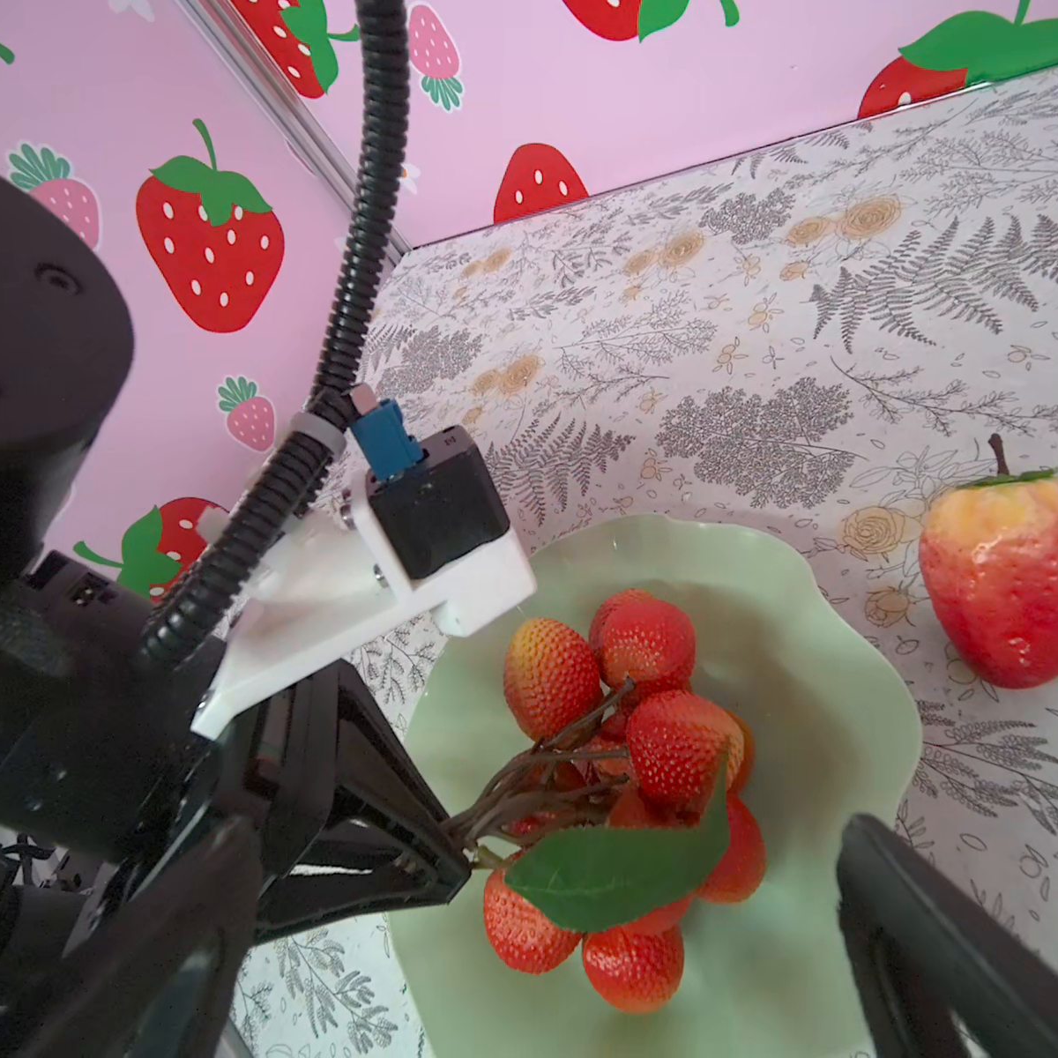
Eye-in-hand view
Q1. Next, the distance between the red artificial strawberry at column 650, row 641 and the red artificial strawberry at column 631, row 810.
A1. 5.5 cm

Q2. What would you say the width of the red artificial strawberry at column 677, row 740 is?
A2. 3.7 cm

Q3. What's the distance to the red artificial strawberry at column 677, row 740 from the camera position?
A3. 19.5 cm

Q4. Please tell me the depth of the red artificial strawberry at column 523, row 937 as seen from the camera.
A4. 18.9 cm

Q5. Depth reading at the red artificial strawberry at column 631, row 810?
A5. 19.8 cm

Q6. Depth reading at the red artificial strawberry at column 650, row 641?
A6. 22.2 cm

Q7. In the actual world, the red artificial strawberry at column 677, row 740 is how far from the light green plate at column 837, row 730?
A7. 7.5 cm

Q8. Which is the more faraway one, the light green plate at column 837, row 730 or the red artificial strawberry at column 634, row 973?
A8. The light green plate

